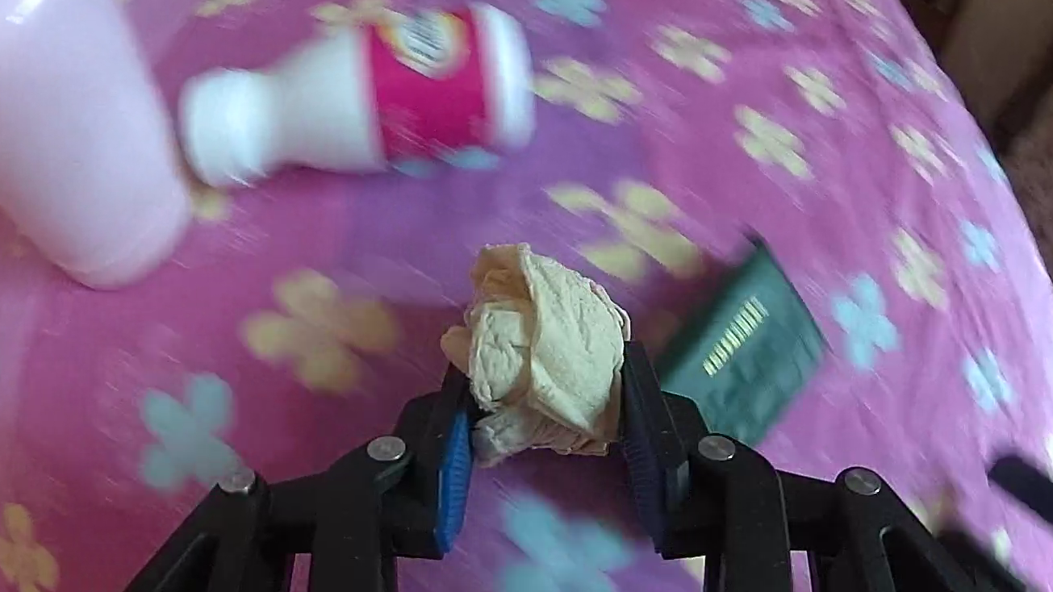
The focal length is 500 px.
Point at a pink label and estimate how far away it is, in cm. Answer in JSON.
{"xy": [425, 60], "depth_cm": 13.4}
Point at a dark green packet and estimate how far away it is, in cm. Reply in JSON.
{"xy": [748, 351], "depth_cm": 13.2}
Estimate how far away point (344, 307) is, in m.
0.14
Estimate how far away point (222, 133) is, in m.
0.13
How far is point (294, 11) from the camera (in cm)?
21.1
